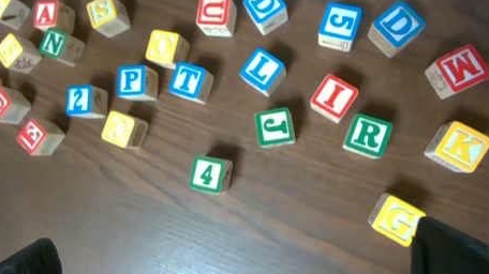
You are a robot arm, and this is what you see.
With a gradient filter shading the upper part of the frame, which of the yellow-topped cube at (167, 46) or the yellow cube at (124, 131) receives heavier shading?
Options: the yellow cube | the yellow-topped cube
the yellow-topped cube

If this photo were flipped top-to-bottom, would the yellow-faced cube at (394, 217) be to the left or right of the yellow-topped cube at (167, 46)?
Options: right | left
right

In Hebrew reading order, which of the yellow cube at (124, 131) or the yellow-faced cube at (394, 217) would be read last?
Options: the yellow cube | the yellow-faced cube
the yellow cube

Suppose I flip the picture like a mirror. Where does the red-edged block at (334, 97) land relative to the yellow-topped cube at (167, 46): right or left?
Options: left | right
left

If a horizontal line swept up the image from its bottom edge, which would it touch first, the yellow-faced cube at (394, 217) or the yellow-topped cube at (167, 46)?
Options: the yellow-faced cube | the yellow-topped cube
the yellow-faced cube

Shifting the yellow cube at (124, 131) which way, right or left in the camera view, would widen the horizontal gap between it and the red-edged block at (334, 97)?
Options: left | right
left

